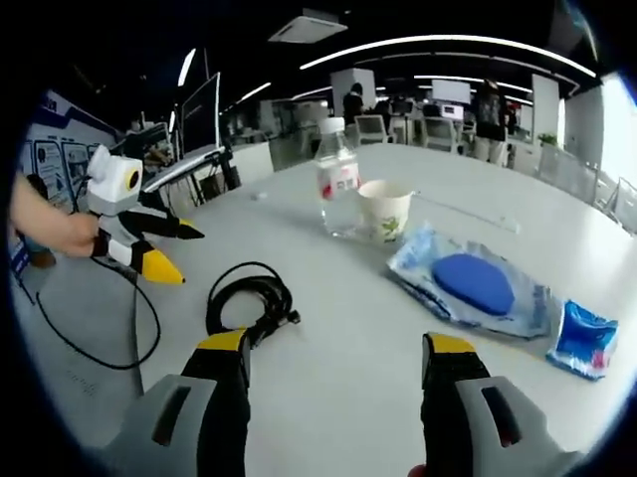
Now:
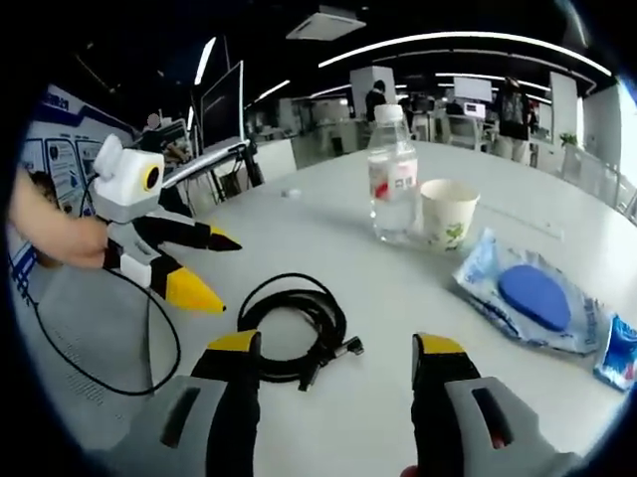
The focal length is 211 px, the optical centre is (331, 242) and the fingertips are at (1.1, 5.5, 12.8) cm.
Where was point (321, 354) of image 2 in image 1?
[266, 323]
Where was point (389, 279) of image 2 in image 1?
[332, 267]
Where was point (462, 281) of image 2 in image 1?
[395, 268]
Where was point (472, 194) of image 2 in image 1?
[405, 191]
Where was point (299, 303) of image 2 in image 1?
[256, 286]
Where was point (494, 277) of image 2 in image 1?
[428, 264]
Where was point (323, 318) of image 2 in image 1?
[273, 296]
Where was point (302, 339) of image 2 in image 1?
[255, 314]
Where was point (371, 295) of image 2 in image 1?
[315, 280]
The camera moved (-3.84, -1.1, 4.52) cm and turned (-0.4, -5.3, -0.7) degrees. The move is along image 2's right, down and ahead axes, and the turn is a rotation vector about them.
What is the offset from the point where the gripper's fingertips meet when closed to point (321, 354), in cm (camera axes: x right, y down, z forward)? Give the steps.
Same point in image 1: (266, 323)
Lens distortion: too large to triangulate
Depth ≈ 14.8 cm
Right of the camera ≈ -0.8 cm
Down from the camera ≈ 8.7 cm
From the fingertips = (right, down, depth) - fingertips = (-0.8, 8.7, 14.8) - (1.1, 5.5, 12.8) = (-1.9, 3.2, 2.0) cm
Between the fingers? no
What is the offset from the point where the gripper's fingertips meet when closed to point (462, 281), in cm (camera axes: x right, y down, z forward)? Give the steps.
Same point in image 1: (395, 268)
Lens distortion: too large to triangulate
Depth ≈ 18.1 cm
Right of the camera ≈ 13.2 cm
Down from the camera ≈ 4.0 cm
From the fingertips = (right, down, depth) - fingertips = (13.2, 4.0, 18.1) - (1.1, 5.5, 12.8) = (12.1, -1.5, 5.3) cm
Between the fingers? no
